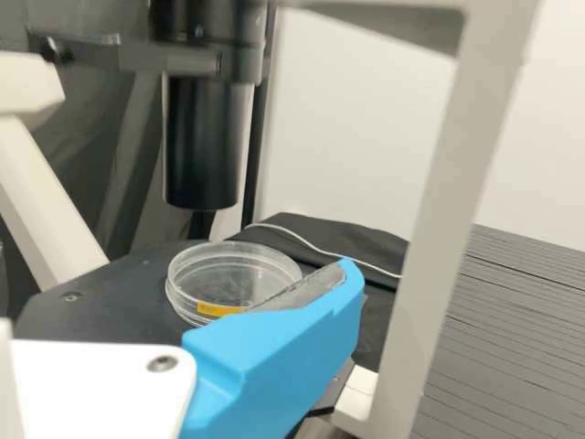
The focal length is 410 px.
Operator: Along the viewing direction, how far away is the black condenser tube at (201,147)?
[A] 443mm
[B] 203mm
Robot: B
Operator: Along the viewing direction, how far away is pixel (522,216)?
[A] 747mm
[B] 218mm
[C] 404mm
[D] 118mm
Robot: A
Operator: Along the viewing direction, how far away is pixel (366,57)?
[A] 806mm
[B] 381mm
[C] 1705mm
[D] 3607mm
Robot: A
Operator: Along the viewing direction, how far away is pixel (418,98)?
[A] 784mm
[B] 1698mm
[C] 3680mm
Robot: A
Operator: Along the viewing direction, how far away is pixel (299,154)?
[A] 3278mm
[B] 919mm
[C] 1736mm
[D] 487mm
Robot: B
